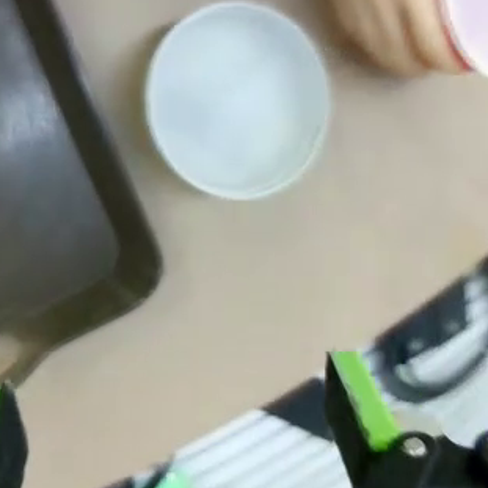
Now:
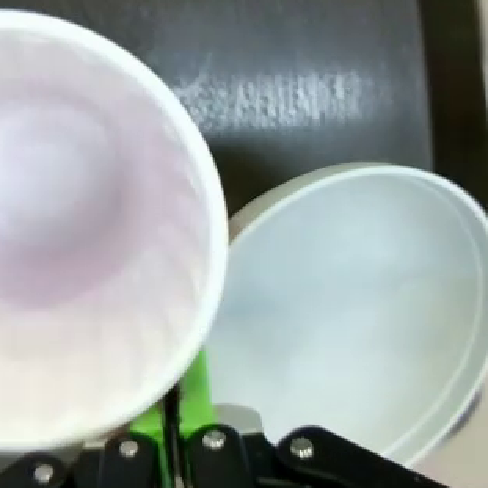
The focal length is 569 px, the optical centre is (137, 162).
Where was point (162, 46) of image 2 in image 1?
out of view
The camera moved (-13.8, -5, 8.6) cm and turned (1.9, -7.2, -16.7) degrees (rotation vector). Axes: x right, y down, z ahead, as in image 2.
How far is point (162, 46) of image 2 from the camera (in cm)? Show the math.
Match in image 1: out of view, so can't triangulate
Depth by eye: about 22.1 cm
